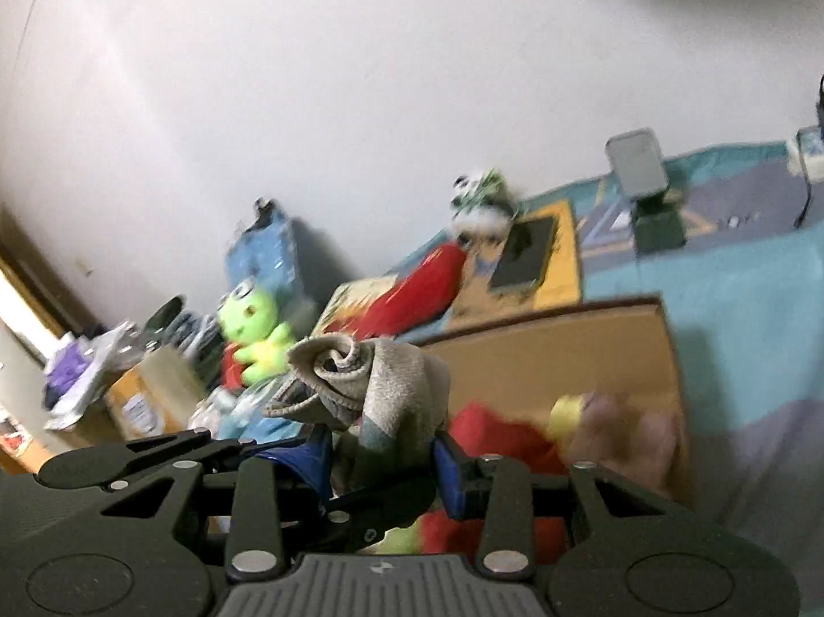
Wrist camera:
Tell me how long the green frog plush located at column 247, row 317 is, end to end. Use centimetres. Around 17.6 cm
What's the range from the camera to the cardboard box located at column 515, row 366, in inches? Around 14.5 in
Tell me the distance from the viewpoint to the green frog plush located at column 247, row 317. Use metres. Around 0.718 m
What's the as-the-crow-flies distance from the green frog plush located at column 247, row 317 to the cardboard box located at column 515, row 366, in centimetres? Around 50.0 cm
